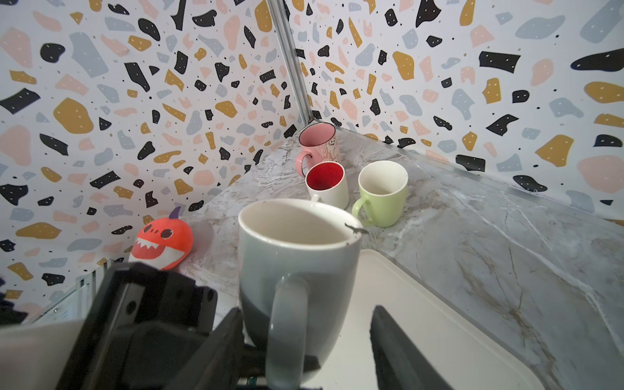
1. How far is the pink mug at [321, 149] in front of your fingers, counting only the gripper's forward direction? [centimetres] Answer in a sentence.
The pink mug at [321, 149] lies ahead of the gripper tips, along the gripper axis, by 40.2 centimetres.
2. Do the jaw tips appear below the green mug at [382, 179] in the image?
Yes.
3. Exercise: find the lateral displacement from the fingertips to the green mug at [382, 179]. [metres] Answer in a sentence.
The side offset from the fingertips to the green mug at [382, 179] works out to 0.139 metres to the right.
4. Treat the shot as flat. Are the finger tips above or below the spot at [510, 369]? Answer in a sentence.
The finger tips appear above the spot at [510, 369] in the shot.
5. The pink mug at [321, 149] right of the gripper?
yes
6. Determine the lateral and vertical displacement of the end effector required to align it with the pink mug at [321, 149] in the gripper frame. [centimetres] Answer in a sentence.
The in-plane displacement from the gripper axis to the pink mug at [321, 149] amounts to 2.8 centimetres to the right and 4.4 centimetres down.
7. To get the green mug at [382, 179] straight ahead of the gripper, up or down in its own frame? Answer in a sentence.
In the gripper's frame, the vertical direction toward the green mug at [382, 179] is down.
